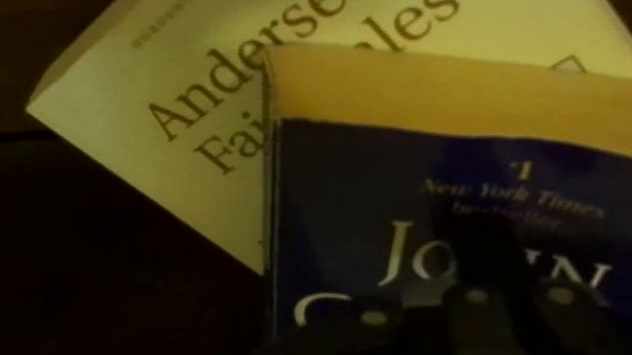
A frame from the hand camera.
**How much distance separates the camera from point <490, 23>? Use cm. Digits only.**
16.6

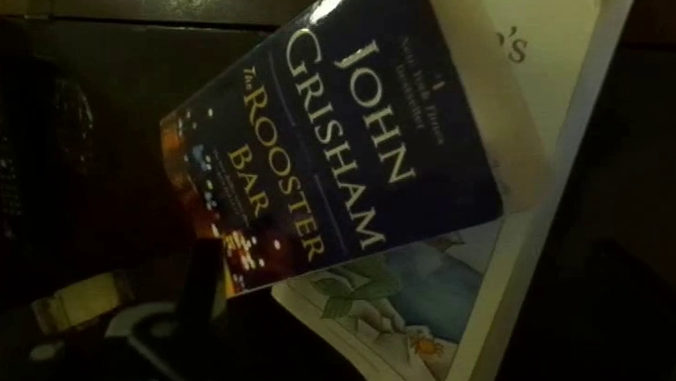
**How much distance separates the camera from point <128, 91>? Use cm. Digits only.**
47.1

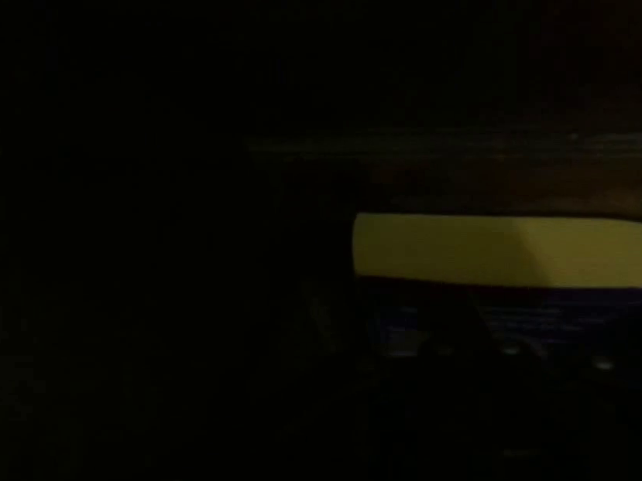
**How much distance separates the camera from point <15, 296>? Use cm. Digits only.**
14.1

